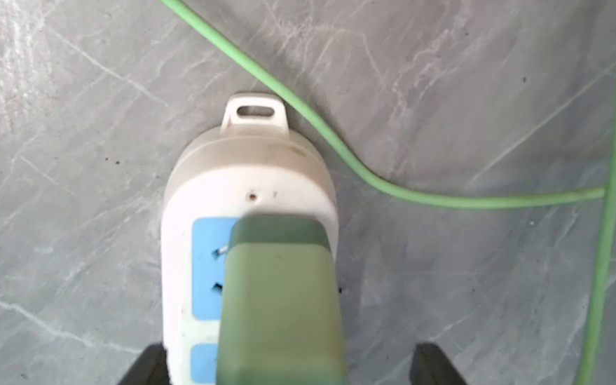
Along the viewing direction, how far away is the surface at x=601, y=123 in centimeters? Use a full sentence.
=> Seen from the camera, the surface at x=601, y=123 lies at a depth of 16.6 cm.
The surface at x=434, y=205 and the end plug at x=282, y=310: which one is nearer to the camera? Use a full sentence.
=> Comparing how far the surface at x=434, y=205 and the end plug at x=282, y=310 are from the camera, the nearer is the end plug at x=282, y=310.
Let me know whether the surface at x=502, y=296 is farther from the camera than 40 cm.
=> No.
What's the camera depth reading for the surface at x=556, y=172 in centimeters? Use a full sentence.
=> In this image, the depth of the surface at x=556, y=172 is roughly 17.4 cm.
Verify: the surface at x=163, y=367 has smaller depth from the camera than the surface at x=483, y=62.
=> Yes.
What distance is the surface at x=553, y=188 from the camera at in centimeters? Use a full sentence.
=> In camera coordinates, the surface at x=553, y=188 has a depth of 17.7 cm.
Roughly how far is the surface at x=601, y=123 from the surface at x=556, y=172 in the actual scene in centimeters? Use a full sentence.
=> The Euclidean distance from the surface at x=601, y=123 to the surface at x=556, y=172 measures 2.2 cm.
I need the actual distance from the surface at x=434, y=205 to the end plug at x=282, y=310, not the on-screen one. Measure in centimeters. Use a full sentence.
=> From the surface at x=434, y=205 to the end plug at x=282, y=310 it is 8.5 cm.
